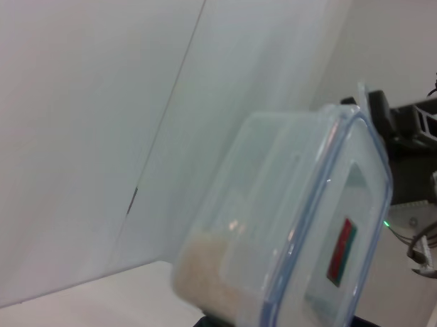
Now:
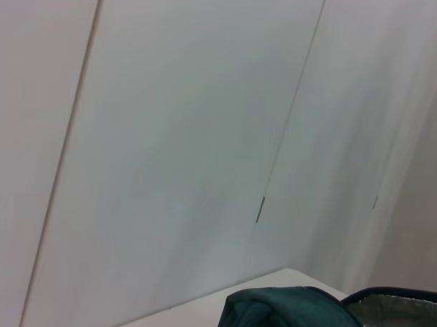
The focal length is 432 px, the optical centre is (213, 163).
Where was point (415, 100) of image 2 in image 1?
[292, 105]
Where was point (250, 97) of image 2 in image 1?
[123, 85]
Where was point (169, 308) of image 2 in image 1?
[21, 303]
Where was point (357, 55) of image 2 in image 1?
[237, 56]
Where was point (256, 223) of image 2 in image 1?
[128, 214]
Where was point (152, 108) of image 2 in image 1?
[2, 84]
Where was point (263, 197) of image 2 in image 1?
[136, 188]
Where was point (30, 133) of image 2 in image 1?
out of view
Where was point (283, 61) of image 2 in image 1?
[160, 52]
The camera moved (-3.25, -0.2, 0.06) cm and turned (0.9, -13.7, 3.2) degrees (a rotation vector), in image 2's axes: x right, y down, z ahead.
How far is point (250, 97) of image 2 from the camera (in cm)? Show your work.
Same point in image 1: (123, 85)
Lens distortion: small
With the camera's turn undone = (123, 85) rotated by (-0.9, 13.7, -3.2) degrees = (224, 96)
Parallax in x = 224 − 250 = -26 px
Pixels from centre = 224 − 213 = 11 px
Depth = (focal length × move right − pixels from centre × move ahead) ÷ parallax = (432 × (-3.25) − 11 × 0.06) ÷ (-26) = (-1404 − 0.66) ÷ (-26) = -1404.66 ÷ (-26) = 54.0 cm
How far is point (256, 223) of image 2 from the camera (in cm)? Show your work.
Same point in image 1: (128, 214)
Lens distortion: small
With the camera's turn undone = (128, 214) rotated by (-0.9, 13.7, -3.2) degrees = (235, 222)
Parallax in x = 235 − 256 = -21 px
Pixels from centre = 235 − 213 = 22 px
Depth = (focal length × move right − pixels from centre × move ahead) ÷ parallax = (432 × (-3.25) − 22 × 0.06) ÷ (-21) = (-1404 − 1.32) ÷ (-21) = -1405.32 ÷ (-21) = 66.9 cm
